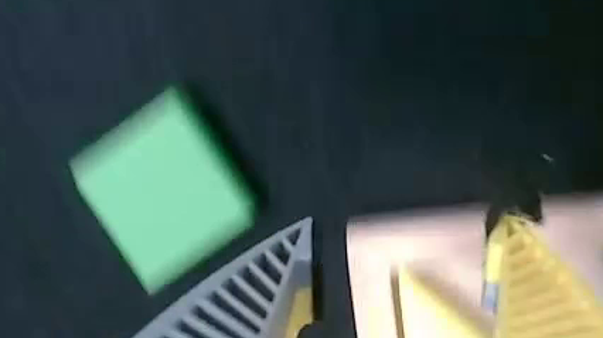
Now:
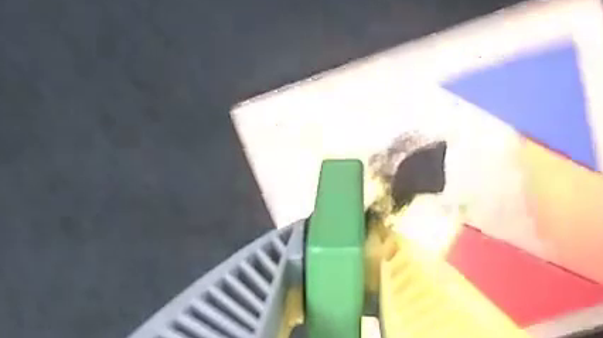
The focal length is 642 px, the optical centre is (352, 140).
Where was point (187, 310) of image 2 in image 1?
on the gripper
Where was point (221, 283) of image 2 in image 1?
on the gripper
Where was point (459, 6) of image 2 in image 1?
hidden
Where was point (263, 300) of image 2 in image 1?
on the gripper
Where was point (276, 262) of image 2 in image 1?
on the gripper
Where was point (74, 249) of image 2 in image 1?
out of view
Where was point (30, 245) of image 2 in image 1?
out of view
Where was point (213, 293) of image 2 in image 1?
on the gripper
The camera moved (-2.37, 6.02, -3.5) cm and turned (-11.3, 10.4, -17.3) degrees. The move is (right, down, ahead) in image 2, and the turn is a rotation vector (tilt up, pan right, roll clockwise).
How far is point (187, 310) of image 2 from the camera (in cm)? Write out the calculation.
Match in image 1: it moves with the camera, so can't triangulate
Depth: about 9.8 cm
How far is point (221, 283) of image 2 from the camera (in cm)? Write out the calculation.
Match in image 1: it moves with the camera, so can't triangulate
Depth: about 10.5 cm
